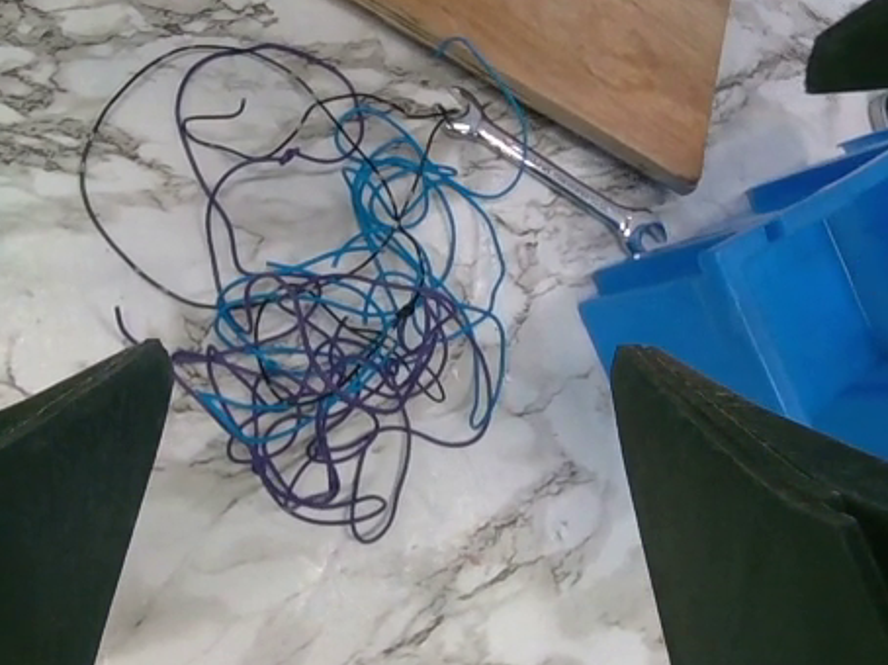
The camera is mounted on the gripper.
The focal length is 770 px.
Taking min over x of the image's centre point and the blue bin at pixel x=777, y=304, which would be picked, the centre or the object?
the centre
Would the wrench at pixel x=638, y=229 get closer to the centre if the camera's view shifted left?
no
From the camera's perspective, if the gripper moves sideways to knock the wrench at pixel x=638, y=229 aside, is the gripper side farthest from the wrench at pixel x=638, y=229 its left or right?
left
